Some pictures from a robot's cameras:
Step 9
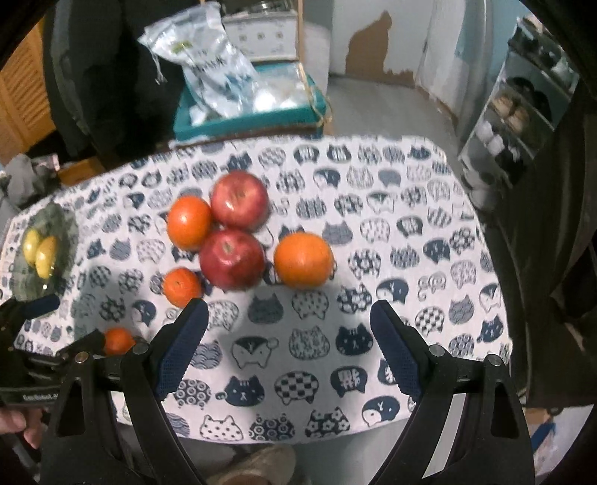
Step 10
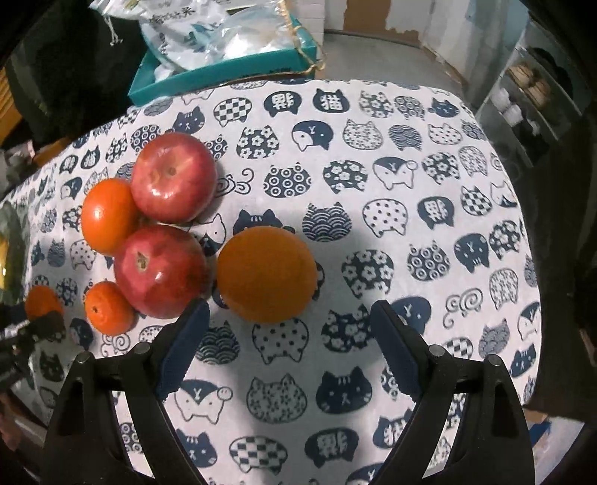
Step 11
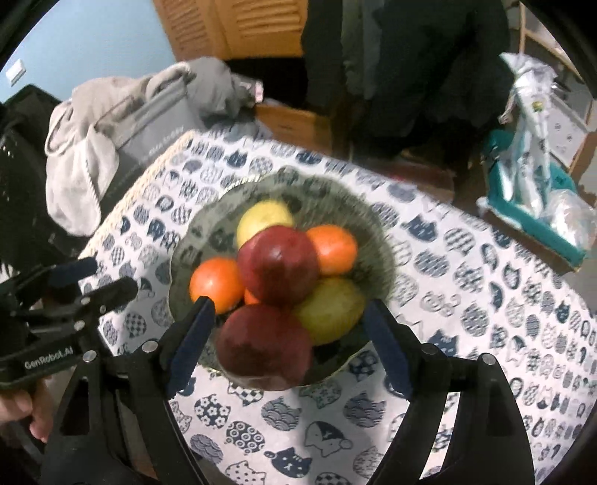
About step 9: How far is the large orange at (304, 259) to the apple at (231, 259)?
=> It's about 0.071 m.
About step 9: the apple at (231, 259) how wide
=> About 0.069 m.
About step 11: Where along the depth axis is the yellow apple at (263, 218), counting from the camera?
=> That's 0.239 m.
